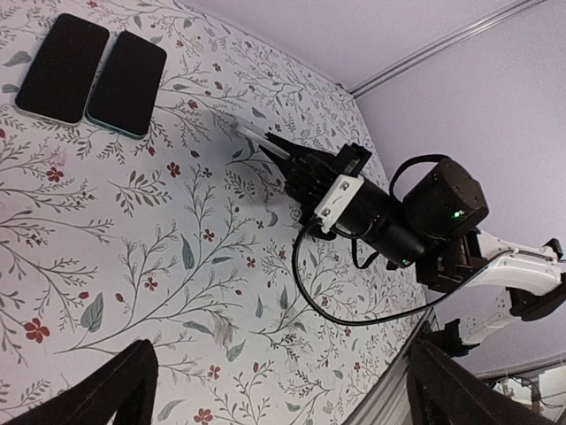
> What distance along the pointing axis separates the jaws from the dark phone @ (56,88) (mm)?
Around 178 mm forward.
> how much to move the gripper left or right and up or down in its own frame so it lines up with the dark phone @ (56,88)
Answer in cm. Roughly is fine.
Move the gripper 21 cm left and 10 cm up.
